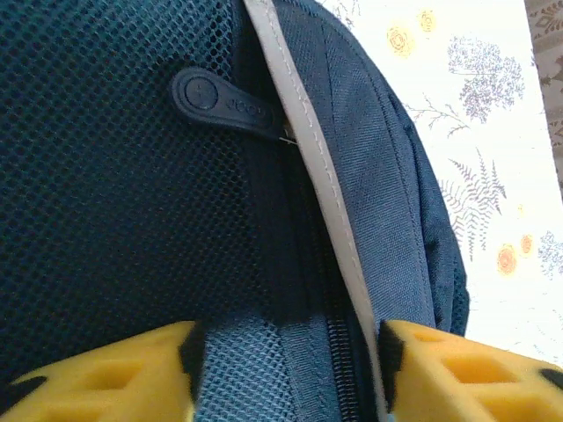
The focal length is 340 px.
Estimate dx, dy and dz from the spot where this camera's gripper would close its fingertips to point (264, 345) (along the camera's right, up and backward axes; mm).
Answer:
(-8, -4, -3)

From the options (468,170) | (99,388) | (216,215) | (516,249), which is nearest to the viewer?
(99,388)

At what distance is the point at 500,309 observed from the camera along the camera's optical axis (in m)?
0.336

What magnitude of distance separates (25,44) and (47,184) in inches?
1.19

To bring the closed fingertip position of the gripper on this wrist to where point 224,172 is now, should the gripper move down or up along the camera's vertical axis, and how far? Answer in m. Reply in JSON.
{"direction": "up", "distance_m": 0.045}

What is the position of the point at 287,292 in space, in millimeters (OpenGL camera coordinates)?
(1, -24, -100)

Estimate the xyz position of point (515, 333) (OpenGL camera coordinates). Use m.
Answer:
(0.236, -0.125, -0.347)

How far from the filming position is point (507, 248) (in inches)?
13.50

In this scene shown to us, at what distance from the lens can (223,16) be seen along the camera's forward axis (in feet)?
0.305

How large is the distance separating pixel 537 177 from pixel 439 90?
178mm

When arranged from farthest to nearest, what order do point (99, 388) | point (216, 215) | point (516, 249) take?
point (516, 249) → point (216, 215) → point (99, 388)

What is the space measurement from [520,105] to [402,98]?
18.1cm

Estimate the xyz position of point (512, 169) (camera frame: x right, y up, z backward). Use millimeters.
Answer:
(236, 44, -352)

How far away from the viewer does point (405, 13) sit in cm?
28.0

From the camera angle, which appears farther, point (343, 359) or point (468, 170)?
point (468, 170)

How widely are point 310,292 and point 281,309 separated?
0.011 metres

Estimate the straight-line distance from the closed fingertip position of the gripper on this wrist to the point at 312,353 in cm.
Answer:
1.4

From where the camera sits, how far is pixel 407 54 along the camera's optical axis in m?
0.280

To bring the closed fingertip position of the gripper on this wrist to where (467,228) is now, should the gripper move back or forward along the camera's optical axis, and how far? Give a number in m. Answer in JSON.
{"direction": "forward", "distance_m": 0.219}

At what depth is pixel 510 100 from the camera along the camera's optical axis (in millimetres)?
353

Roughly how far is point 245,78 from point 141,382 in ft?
0.256

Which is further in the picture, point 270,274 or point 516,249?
point 516,249

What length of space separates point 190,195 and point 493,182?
0.338 metres

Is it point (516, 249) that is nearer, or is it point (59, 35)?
point (59, 35)

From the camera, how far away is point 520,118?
36.2cm

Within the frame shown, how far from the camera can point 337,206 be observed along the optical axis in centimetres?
9.4

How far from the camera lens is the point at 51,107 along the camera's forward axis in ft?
0.247
